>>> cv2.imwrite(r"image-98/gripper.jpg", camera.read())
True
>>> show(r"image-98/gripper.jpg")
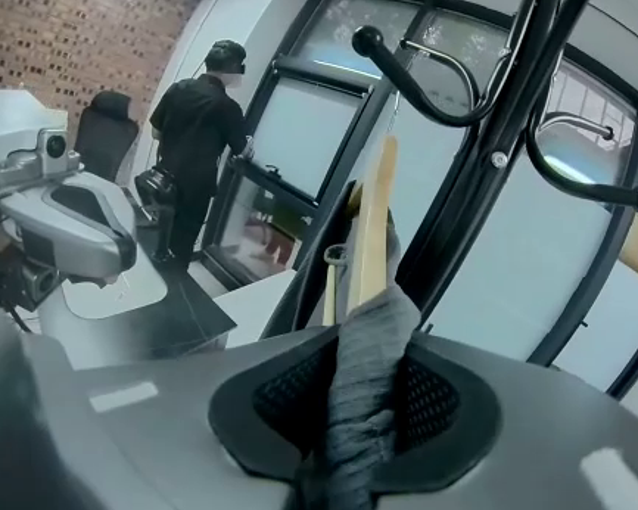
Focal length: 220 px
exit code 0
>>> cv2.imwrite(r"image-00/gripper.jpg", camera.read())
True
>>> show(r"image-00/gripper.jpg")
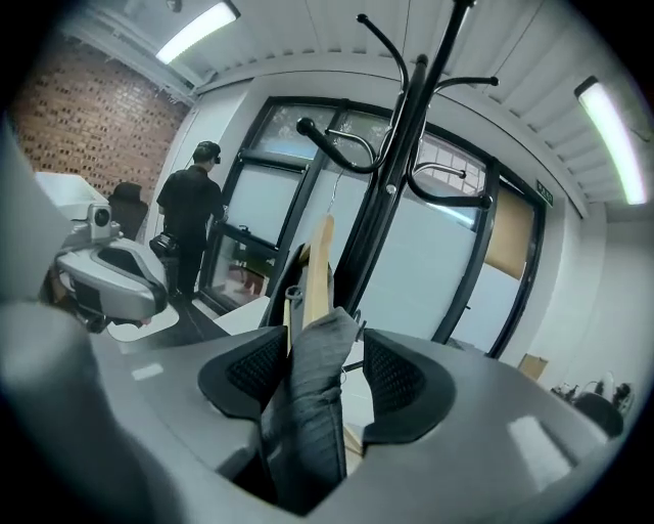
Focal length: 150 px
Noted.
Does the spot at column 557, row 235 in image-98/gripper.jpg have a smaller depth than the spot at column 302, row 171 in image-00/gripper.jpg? Yes.
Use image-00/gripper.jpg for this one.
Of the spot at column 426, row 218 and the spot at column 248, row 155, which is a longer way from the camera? The spot at column 248, row 155.
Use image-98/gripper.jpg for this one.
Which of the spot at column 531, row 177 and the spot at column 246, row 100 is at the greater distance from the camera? The spot at column 246, row 100.
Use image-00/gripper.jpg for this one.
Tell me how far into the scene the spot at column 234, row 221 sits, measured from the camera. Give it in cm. Approx. 151.3 cm.
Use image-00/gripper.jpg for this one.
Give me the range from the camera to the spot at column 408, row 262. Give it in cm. Approx. 122.4 cm.
